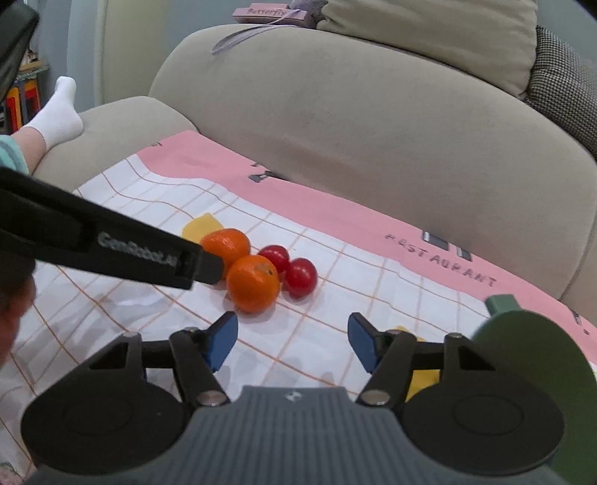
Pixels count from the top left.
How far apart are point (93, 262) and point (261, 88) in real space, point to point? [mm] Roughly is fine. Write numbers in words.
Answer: four hundred seventy millimetres
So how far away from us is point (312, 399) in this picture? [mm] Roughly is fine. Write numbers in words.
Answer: fifty-three millimetres
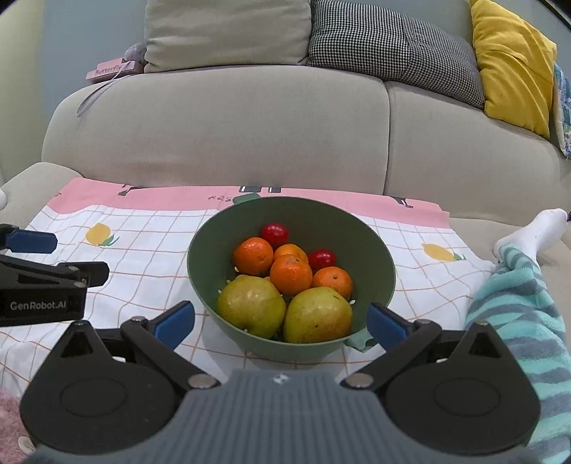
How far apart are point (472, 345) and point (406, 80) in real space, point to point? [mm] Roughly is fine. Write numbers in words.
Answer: six hundred sixty-nine millimetres
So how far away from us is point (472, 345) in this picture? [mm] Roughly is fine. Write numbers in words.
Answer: sixty-three millimetres
